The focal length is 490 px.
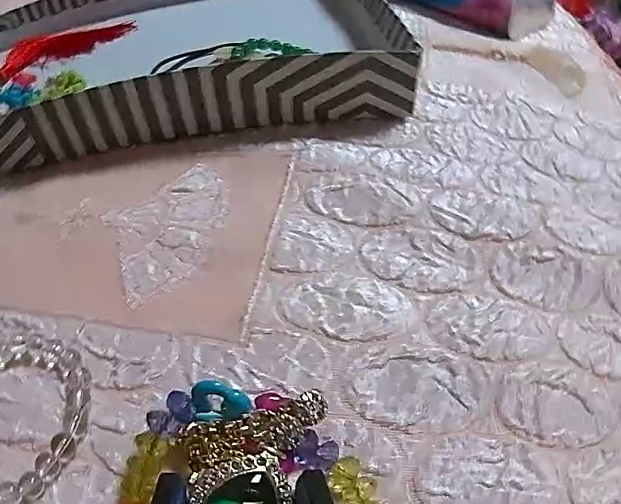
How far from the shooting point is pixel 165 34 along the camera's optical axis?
321 mm

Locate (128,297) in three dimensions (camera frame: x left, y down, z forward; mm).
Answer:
(62, 14, 161)

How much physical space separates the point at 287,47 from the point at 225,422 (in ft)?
0.75

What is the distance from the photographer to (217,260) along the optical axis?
17.2cm

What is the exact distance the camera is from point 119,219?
188mm

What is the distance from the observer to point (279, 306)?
157 mm

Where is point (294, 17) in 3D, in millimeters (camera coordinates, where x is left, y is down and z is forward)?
(5, -172, 328)

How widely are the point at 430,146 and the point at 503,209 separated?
0.155 feet

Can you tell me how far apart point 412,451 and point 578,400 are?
59 millimetres

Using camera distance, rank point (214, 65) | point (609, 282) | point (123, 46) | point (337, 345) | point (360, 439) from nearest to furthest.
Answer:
point (360, 439) → point (337, 345) → point (609, 282) → point (214, 65) → point (123, 46)

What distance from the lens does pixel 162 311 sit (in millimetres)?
157

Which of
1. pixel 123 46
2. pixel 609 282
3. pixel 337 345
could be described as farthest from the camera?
pixel 123 46

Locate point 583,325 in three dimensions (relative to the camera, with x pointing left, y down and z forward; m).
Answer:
(-0.097, 0.020, 0.154)

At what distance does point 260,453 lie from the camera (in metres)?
0.12

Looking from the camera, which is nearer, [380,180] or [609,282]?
[609,282]

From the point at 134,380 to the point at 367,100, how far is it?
0.526 feet

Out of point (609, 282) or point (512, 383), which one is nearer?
point (512, 383)

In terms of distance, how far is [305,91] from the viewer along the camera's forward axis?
214 mm

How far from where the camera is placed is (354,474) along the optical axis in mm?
119

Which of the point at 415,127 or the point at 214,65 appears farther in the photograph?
the point at 415,127

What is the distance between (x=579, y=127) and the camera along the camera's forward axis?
0.24 metres

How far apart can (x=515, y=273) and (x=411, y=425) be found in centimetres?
7.3

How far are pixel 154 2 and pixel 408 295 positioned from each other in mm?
343
